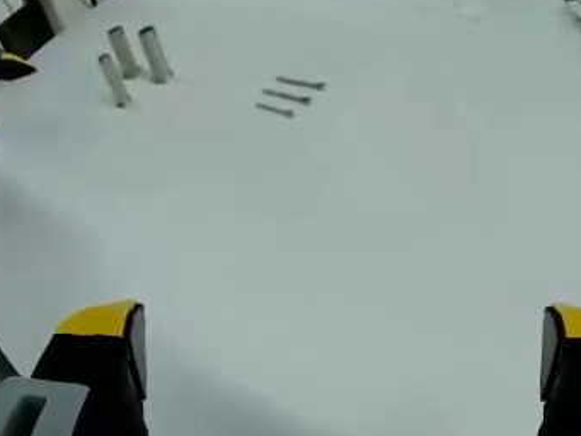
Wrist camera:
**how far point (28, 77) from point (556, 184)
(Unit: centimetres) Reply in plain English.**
As the crow flies, point (28, 77) to point (556, 184) is 72.1 centimetres.

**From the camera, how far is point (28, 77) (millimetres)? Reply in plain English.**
Point (28, 77) is at a depth of 455 millimetres.

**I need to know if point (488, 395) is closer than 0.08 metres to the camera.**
No.

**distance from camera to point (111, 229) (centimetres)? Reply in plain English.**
The range from the camera to point (111, 229) is 26.6 centimetres.

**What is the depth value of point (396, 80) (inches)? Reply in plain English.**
From where the picture was taken, point (396, 80) is about 12.4 inches away.

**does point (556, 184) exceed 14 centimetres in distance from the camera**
Yes.

